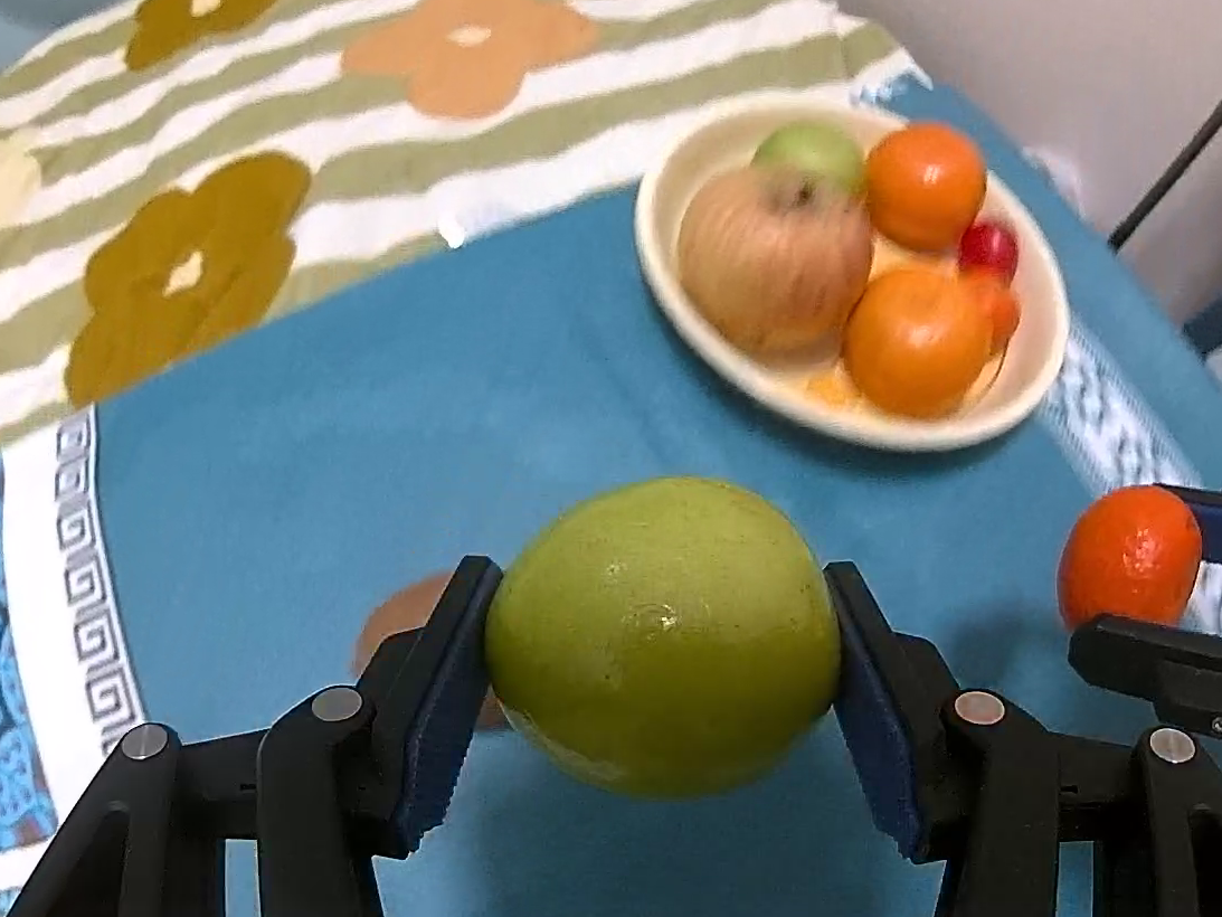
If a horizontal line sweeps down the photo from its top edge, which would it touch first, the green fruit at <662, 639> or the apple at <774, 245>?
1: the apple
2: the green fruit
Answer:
1
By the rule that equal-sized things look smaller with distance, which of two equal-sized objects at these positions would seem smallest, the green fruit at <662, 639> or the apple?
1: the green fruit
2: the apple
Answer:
2
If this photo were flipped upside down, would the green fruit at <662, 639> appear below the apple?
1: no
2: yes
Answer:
1
